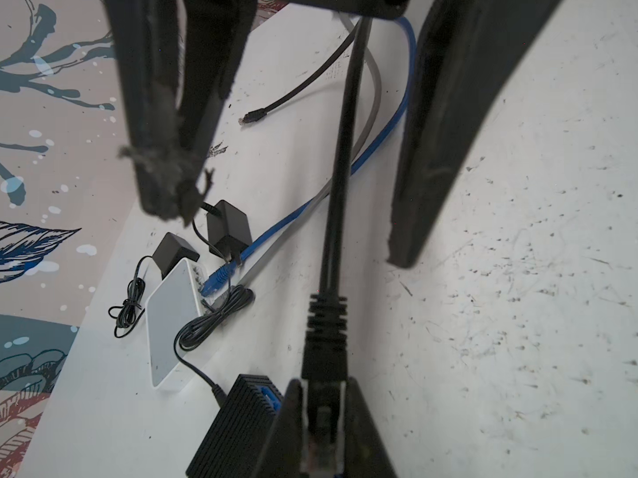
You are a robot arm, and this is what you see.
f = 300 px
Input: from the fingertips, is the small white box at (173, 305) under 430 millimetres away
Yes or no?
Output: Yes
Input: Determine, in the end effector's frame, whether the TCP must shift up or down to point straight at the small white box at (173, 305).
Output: Down
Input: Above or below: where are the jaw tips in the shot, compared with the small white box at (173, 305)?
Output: Below
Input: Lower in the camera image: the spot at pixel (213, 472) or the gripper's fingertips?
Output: The spot at pixel (213, 472)
